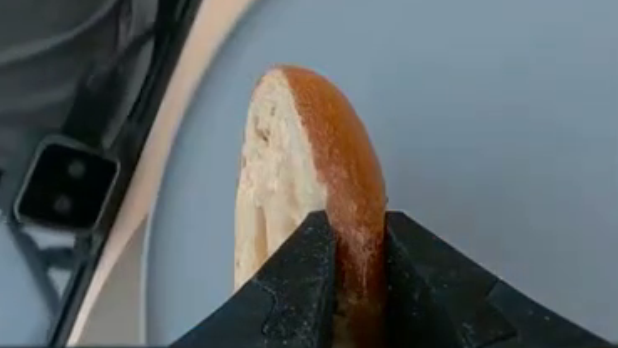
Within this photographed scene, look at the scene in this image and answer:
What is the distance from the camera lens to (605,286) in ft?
0.48

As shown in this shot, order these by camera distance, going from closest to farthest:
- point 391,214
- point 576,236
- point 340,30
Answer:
point 391,214 < point 576,236 < point 340,30

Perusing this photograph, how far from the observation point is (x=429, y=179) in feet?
0.60

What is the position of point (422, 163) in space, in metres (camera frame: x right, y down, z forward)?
(0.039, -0.004, 0.187)

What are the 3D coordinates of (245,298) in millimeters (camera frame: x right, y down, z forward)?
(-8, 16, 71)

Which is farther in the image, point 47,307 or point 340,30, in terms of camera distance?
point 47,307

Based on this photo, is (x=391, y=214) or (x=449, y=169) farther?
(x=449, y=169)

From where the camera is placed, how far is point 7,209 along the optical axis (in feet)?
0.81

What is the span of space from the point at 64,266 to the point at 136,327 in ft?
0.24

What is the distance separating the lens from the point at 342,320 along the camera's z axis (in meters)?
0.10

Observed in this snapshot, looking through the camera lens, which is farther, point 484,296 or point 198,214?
point 198,214

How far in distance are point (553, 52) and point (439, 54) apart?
39 millimetres

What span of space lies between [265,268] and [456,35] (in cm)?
13.9

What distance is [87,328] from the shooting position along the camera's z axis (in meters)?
0.28

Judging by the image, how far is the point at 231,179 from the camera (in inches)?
9.12

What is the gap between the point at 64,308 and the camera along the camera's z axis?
29.2cm

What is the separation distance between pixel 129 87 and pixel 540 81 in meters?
0.21

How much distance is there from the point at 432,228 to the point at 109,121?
0.18 m

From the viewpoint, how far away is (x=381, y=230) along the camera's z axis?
0.10 metres

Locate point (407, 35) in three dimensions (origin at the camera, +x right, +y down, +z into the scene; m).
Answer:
(0.037, -0.052, 0.201)

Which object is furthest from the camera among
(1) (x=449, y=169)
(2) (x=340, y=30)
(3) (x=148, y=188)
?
(3) (x=148, y=188)

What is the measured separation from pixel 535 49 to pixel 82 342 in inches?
9.63

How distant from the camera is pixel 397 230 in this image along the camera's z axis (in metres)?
0.09
